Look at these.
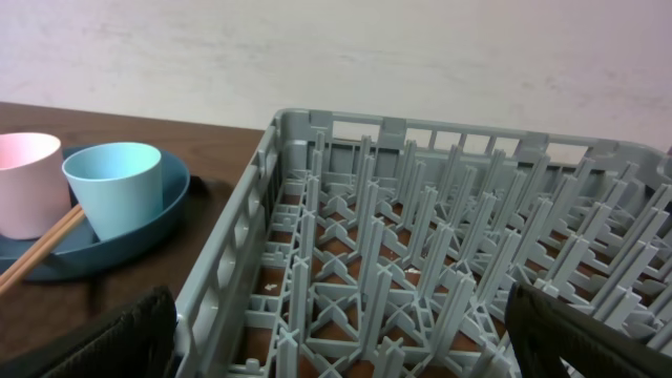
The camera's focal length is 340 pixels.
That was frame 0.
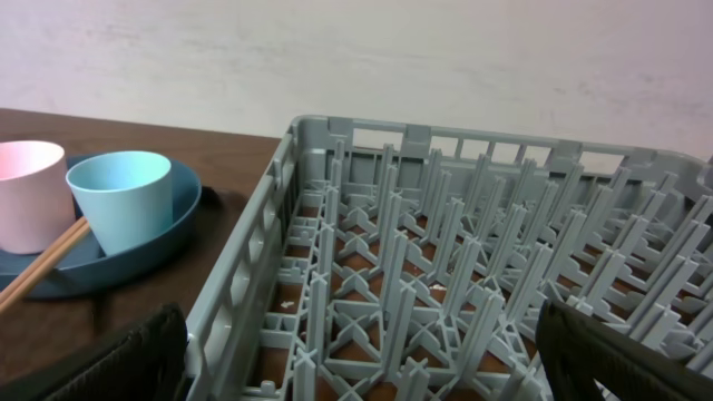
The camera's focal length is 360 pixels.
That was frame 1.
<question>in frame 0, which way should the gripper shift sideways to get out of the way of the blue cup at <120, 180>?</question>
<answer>right</answer>
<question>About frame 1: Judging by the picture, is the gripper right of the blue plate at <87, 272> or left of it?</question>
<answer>right</answer>
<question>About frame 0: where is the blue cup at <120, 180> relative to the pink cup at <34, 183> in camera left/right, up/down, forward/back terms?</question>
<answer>84 mm to the right, 2 mm up, 15 mm back</answer>
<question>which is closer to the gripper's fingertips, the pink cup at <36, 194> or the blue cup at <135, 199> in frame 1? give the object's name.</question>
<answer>the blue cup</answer>
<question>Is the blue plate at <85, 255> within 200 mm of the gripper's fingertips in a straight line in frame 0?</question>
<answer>no</answer>
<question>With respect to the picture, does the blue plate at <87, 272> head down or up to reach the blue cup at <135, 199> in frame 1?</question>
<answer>up</answer>
